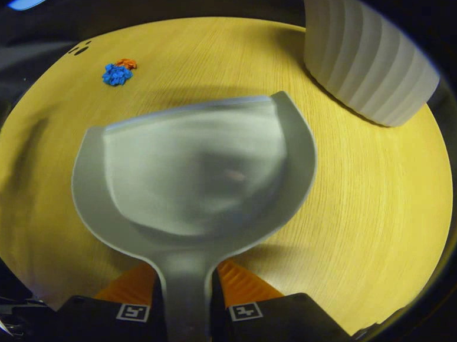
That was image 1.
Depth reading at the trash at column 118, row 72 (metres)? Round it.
Around 0.19 meters.

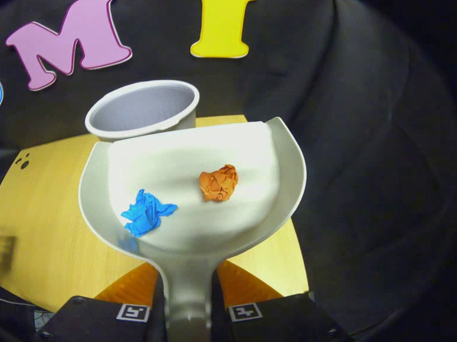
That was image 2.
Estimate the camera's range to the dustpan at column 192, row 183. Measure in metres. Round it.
The dustpan at column 192, row 183 sits about 0.17 meters away.

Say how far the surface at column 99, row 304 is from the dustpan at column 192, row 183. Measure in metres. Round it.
0.14 meters or so.

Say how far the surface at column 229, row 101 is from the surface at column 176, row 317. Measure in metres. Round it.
Around 0.57 meters, point to point.

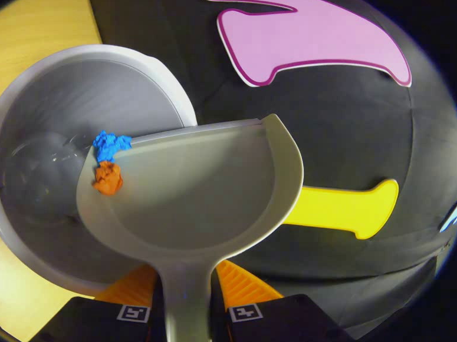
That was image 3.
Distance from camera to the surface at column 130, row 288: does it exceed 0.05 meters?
yes

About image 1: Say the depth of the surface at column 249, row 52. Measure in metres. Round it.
About 0.23 meters.

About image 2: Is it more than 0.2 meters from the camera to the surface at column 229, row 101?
yes

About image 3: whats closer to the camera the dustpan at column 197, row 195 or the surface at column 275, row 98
The dustpan at column 197, row 195 is closer.

